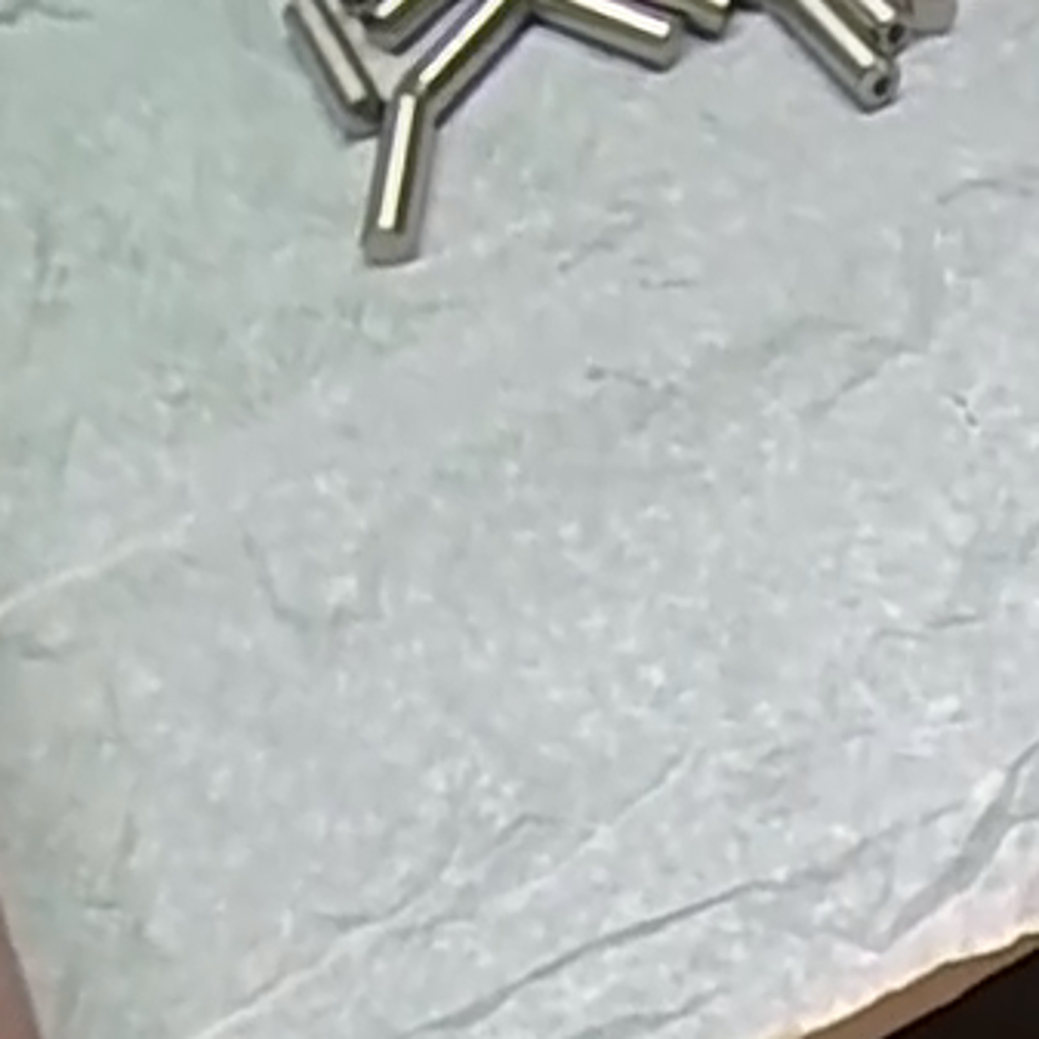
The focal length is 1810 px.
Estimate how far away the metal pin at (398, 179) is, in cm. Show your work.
Opposite edges: (412, 95), (385, 266)
Actual span ≈ 2.6 cm
Span in the image = √((412 - 385)² + (266 - 95)²) = 173 px
Distance = focal length · actual span / span in the image = 1810 · 2.6 / 173 = 27.2 cm
